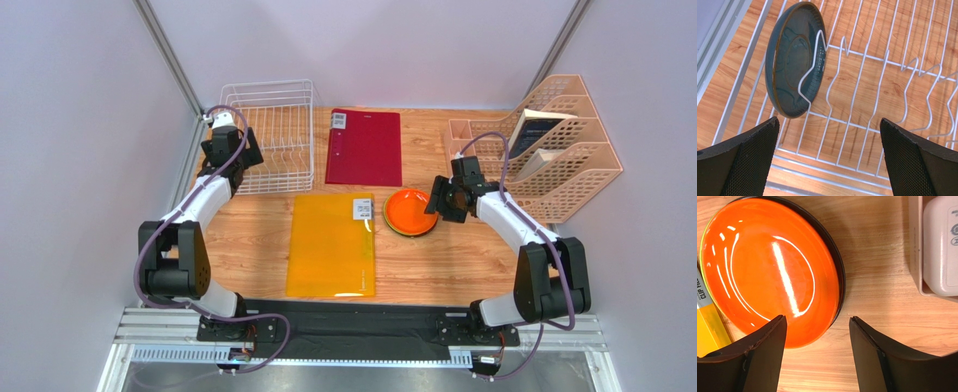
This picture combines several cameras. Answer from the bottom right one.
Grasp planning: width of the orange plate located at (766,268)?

145 mm

